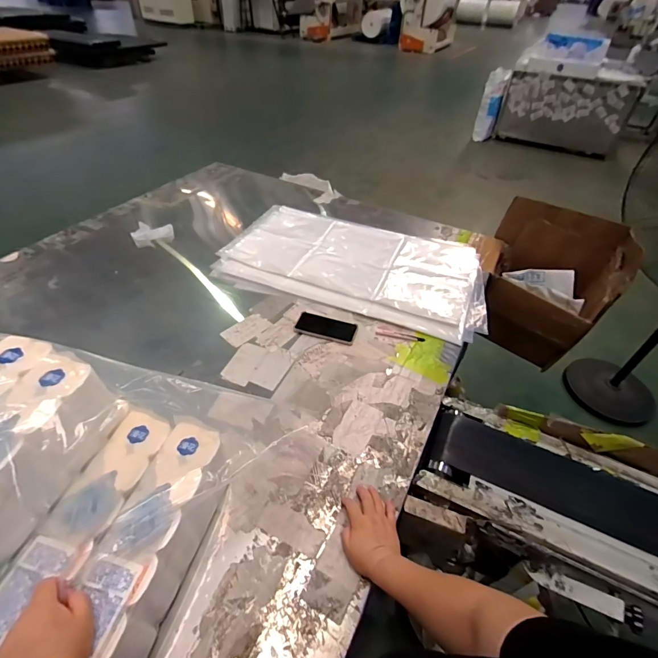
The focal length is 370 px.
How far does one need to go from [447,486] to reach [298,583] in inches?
12.60

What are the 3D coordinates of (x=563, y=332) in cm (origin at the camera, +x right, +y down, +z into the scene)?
(78.6, 1.1, 125.2)

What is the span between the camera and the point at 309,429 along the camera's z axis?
0.80 meters

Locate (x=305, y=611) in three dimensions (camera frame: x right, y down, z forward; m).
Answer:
(-0.036, 0.434, 0.573)

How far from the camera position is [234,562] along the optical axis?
2.013 feet

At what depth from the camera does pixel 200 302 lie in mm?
1186

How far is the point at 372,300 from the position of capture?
1093mm

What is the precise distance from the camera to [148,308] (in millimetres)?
1106

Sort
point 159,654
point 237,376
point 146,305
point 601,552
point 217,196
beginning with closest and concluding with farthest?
point 159,654 < point 601,552 < point 237,376 < point 146,305 < point 217,196

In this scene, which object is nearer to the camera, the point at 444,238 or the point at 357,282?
the point at 357,282

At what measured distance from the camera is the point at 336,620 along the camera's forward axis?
56.7cm

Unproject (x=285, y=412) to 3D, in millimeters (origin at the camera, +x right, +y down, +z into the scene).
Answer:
(-96, 186, 825)

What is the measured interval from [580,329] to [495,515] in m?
0.81

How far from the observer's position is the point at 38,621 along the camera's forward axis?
16.43 inches

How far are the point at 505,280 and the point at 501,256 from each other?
0.12 meters

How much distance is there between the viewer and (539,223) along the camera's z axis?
4.256 feet

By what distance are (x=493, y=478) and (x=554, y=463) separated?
5.00 inches

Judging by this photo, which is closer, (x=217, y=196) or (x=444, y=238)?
(x=444, y=238)

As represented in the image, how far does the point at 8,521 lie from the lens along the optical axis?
0.48 meters

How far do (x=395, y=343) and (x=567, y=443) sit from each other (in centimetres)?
43.6

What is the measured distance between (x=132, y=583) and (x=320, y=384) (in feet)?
1.65

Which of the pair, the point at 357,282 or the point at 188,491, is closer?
the point at 188,491

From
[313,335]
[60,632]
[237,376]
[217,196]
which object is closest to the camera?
[60,632]
